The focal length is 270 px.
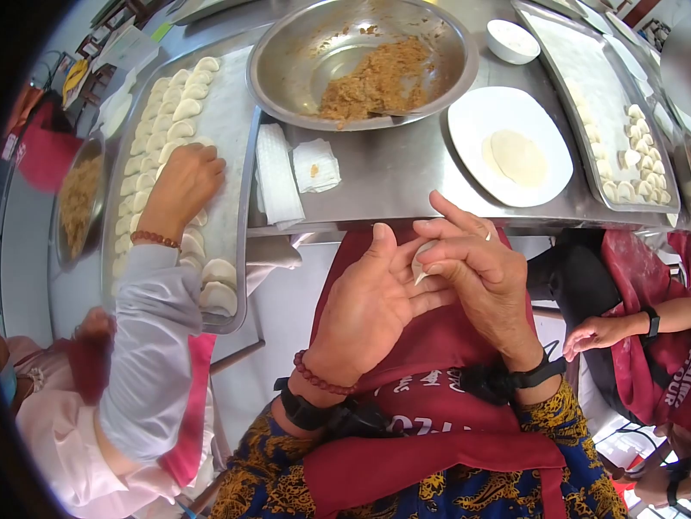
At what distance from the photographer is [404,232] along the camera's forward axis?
25.1cm

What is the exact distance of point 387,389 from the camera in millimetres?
276

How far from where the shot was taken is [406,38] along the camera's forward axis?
295mm

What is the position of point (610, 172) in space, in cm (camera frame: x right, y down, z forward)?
(42.8, -15.0, 25.2)

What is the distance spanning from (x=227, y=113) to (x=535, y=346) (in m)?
0.511

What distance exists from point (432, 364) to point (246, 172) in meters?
0.314

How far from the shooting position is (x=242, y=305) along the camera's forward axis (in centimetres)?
29.0

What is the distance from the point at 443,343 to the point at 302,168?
27.7 cm

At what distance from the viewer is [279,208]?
0.301 meters

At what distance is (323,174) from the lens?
308 mm

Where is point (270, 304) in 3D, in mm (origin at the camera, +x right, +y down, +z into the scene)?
(-269, 158, 914)

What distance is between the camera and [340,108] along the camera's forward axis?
297mm

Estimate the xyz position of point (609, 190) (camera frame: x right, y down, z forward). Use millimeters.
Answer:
(394, -110, 240)

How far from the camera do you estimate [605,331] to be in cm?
28.9

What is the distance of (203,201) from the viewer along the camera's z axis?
26.4 cm

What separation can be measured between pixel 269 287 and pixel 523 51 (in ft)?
3.185

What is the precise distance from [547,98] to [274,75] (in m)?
0.438
